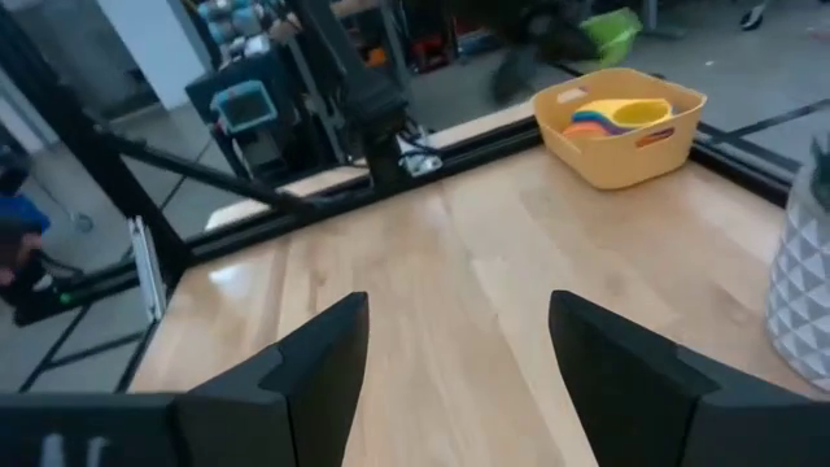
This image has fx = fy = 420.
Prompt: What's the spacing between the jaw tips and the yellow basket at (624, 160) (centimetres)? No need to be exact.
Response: 44

